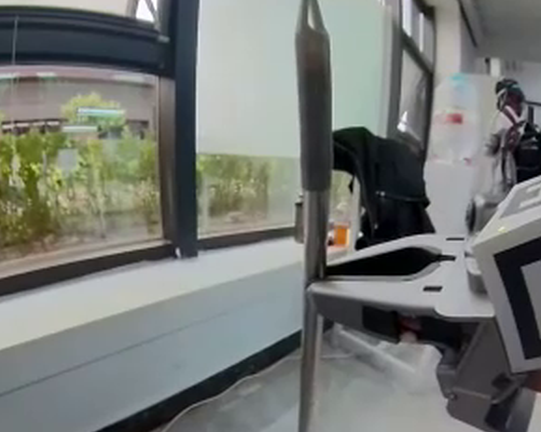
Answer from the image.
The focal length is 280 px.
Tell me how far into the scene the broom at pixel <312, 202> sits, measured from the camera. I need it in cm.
18.7 cm

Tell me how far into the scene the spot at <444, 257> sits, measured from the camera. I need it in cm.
17.3 cm

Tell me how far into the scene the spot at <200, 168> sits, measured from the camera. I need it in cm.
103.1 cm

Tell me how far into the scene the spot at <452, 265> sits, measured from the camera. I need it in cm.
15.8 cm

